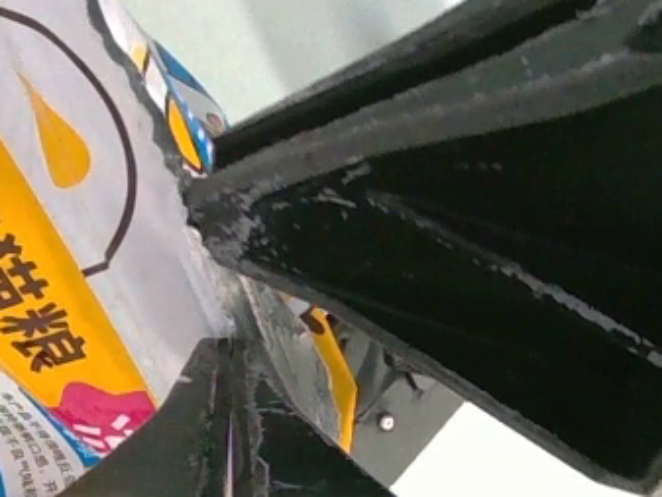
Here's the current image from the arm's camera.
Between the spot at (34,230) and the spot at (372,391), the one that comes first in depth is the spot at (34,230).
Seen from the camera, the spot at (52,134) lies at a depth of 5.5 in.
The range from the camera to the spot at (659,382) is 4.6 in.
